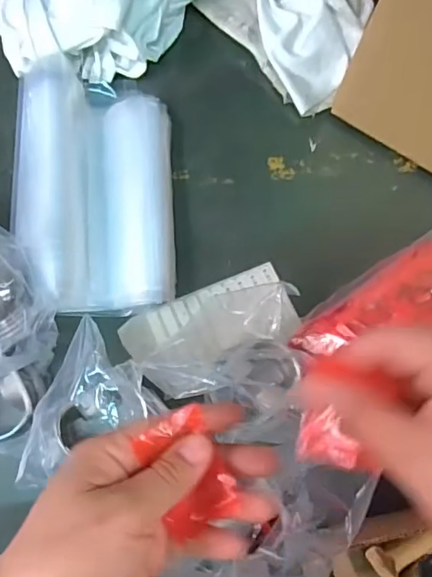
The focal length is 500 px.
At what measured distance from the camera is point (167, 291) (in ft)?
1.458

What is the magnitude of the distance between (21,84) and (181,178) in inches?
7.00

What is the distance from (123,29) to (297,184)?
21.6 cm

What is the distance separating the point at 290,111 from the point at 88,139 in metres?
0.200

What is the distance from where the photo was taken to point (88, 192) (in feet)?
1.562

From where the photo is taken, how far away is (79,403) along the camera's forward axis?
1.299 ft

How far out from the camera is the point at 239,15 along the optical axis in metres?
0.524

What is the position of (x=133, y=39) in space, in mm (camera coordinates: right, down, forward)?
(-80, -232, 505)

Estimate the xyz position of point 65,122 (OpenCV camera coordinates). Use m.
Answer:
(-0.142, -0.152, 0.480)

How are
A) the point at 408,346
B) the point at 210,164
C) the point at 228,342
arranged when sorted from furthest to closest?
the point at 210,164
the point at 228,342
the point at 408,346

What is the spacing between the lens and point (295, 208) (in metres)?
0.498

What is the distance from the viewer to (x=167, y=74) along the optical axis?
55.9cm

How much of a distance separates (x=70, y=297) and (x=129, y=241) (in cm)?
7.7

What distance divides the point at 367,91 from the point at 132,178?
0.217m

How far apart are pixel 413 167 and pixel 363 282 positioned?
0.476 ft

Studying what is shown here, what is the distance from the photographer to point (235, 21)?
0.521m

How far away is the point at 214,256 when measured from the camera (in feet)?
1.574

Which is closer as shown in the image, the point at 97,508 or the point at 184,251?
the point at 97,508

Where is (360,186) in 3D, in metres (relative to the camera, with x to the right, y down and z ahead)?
(0.135, -0.093, 0.508)

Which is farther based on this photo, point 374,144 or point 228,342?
point 374,144

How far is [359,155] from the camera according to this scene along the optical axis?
518mm

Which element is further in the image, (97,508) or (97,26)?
(97,26)

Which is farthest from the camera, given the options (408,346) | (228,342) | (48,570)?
(228,342)
